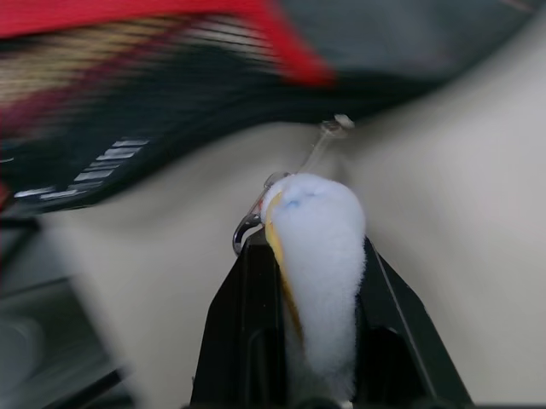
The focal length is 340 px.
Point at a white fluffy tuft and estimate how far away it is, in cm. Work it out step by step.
Location: (316, 248)
Edge pixels: (286, 297), (362, 273)
Apparent span = sqrt((362 - 286)**2 + (297 - 273)**2) = 80 px
Actual span ~ 1.5 cm
Distance from the camera = focal length * actual span / apparent span = 340 * 1.5 / 80 = 6.4 cm
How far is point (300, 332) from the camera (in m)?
0.06
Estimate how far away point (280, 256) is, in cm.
6.8
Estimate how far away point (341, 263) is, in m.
0.06
